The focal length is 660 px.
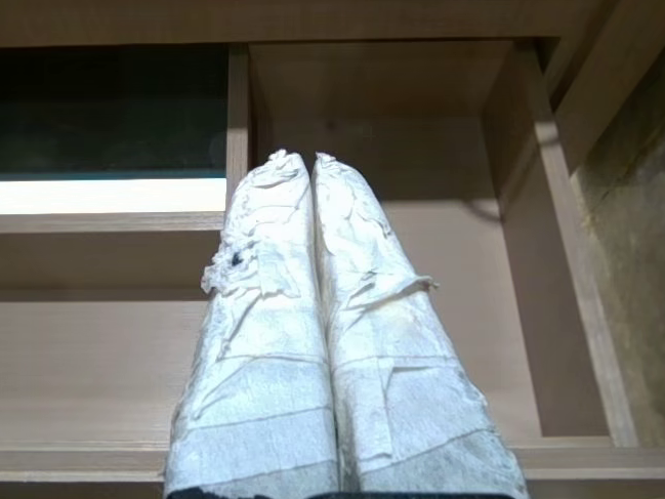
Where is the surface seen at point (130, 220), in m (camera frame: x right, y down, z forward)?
(-0.168, -0.023, 0.530)

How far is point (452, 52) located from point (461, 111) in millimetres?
100

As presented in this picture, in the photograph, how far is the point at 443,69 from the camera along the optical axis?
66.8 cm

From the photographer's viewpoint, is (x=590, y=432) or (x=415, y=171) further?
(x=415, y=171)

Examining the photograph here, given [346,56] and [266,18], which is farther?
[346,56]

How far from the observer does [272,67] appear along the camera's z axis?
0.646 meters

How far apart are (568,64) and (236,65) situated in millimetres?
305

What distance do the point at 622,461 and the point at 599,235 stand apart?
39.0 cm

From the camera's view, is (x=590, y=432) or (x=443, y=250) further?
(x=443, y=250)

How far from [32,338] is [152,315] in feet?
0.377

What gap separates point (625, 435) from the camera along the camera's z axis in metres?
0.497

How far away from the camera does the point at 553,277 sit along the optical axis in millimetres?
574

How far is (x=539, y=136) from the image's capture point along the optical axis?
1.958 feet

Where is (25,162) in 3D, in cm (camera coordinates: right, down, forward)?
(-35.9, -10.1, 72.7)

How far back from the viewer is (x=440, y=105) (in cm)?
72.5

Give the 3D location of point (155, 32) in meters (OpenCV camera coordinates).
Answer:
(-0.151, -0.185, 0.538)

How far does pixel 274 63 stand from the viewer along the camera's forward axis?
0.639 metres

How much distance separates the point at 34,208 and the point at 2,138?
4.36 inches

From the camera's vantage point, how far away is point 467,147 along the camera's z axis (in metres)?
0.731

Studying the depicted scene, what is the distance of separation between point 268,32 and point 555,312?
0.335 metres

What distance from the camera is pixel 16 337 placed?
59.5 centimetres
